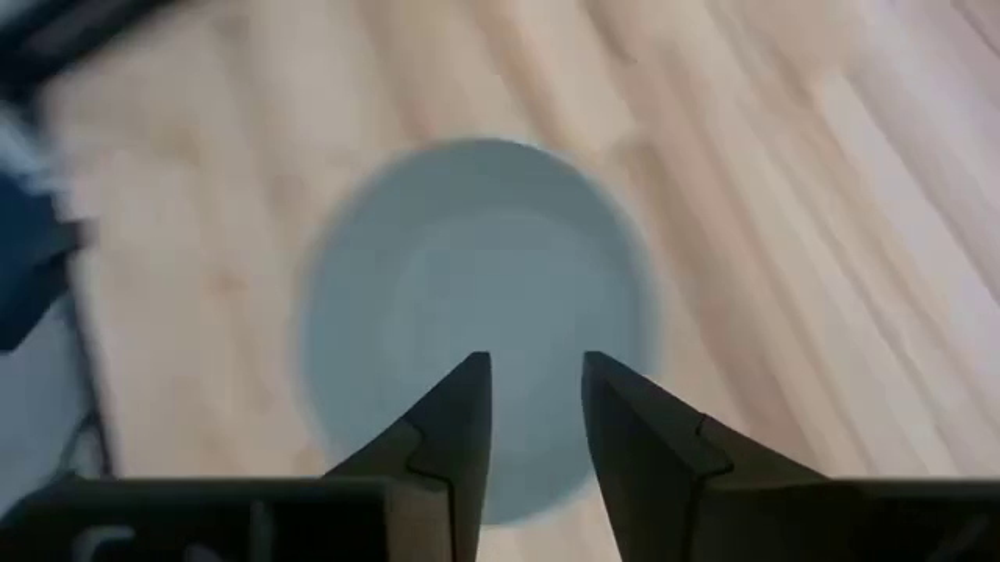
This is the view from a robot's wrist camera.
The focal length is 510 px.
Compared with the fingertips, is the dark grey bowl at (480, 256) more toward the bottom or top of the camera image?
top
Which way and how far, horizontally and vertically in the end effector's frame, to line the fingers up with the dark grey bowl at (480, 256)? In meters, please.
left 0.020, down 0.024
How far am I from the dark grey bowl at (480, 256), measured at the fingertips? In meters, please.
0.161
